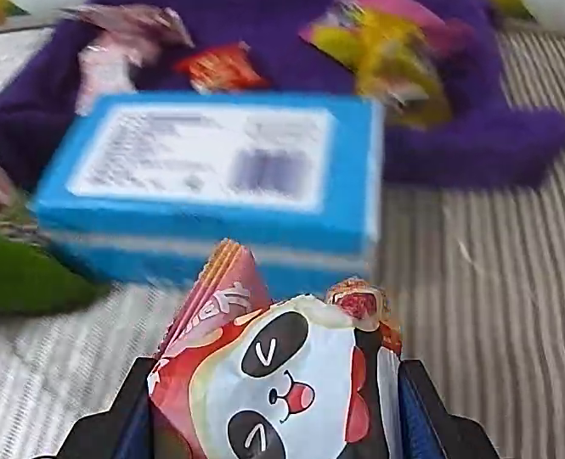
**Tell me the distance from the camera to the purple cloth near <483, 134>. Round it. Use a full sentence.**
In camera coordinates, the purple cloth near <483, 134> has a depth of 11 in.

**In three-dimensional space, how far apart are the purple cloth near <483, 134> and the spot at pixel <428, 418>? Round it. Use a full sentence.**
The actual distance between the purple cloth near <483, 134> and the spot at pixel <428, 418> is close to 9 in.

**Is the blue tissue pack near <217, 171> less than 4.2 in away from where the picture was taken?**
No

